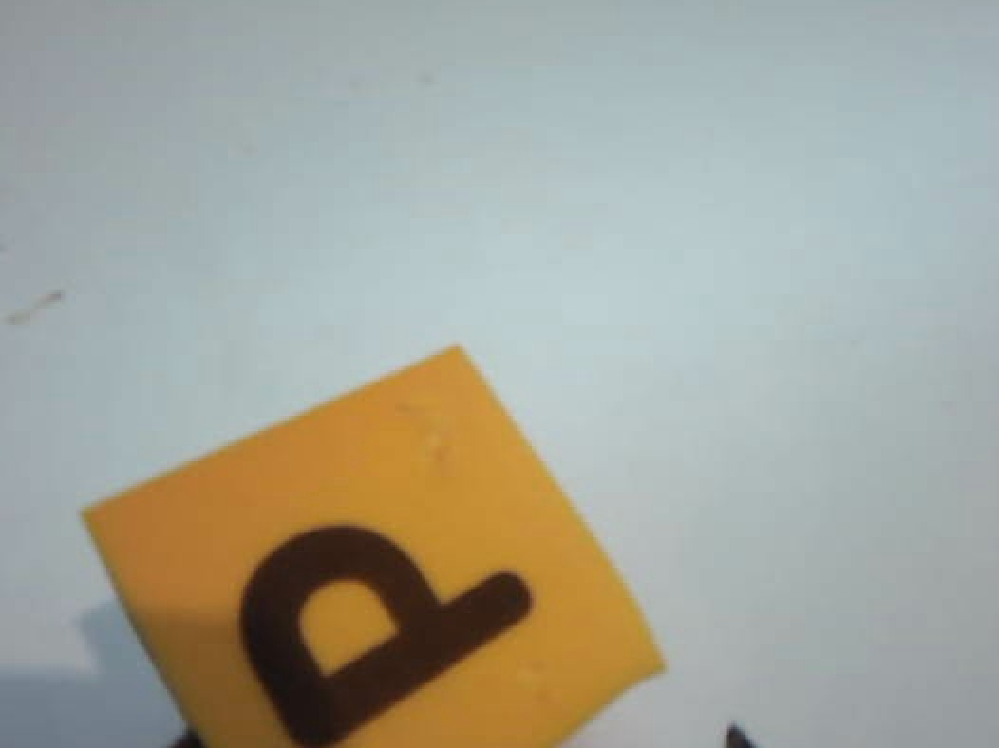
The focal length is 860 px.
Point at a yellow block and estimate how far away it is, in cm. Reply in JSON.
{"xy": [373, 600], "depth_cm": 10.0}
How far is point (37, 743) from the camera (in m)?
0.171
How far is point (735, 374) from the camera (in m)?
0.256
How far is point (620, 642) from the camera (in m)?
0.105
